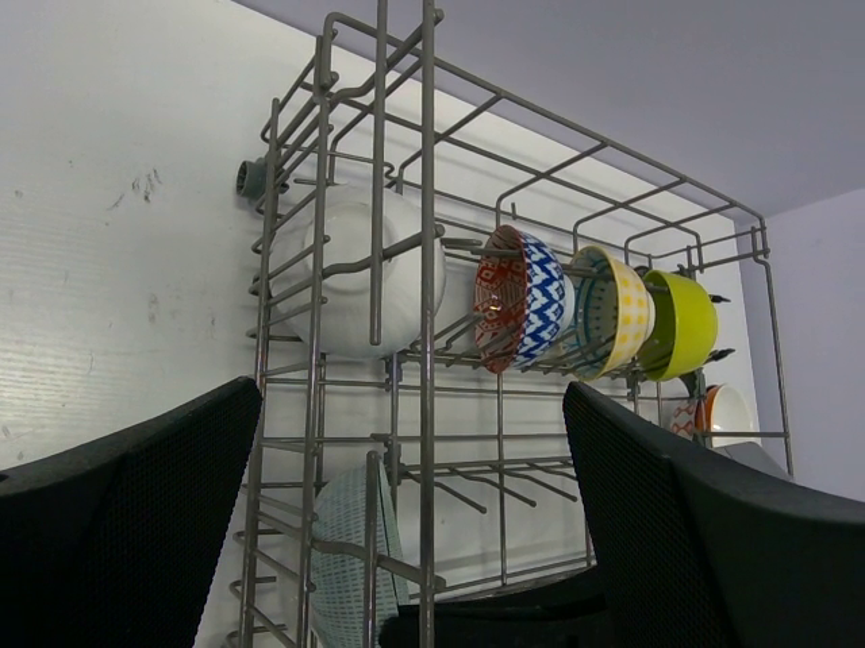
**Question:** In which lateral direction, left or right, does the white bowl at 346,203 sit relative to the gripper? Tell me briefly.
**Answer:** Left, no doubt.

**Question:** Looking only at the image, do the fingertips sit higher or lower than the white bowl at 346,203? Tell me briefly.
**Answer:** The fingertips are lower in the image.

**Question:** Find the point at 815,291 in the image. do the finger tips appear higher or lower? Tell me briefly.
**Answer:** The finger tips are lower in the image.

